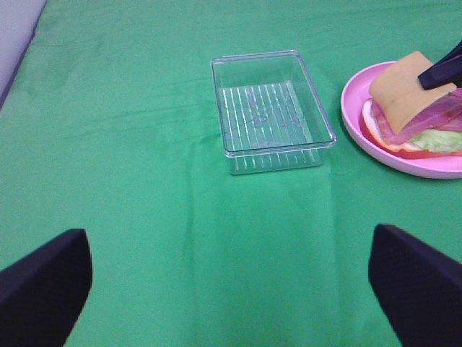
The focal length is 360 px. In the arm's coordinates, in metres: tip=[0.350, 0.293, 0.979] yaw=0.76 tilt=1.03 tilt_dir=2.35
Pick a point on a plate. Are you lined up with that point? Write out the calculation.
Plate: pixel (446, 168)
Where the gripper would land if lowered straight down: below the picture
Error right in the picture ≈ 0.263 m
Error up in the picture ≈ 0.210 m
Picture right, in the arm's axes = (cos(yaw), sin(yaw)) = (cos(0.76), sin(0.76)) = (0.725, 0.689)
Picture up, in the arm's axes = (-sin(yaw), cos(yaw)) = (-0.689, 0.725)
Move = error right × picture right + error up × picture up = 0.263 × (0.725, 0.689) + 0.210 × (-0.689, 0.725) = (0.046, 0.333) m
New position = tip + move = (0.350, 0.293) + (0.046, 0.333) = (0.396, 0.626) m
Distance to move = √(0.046² + 0.333²) = 0.336 m
Lined up (within 0.02 m)? 0.336 ≥ 0.02, so no
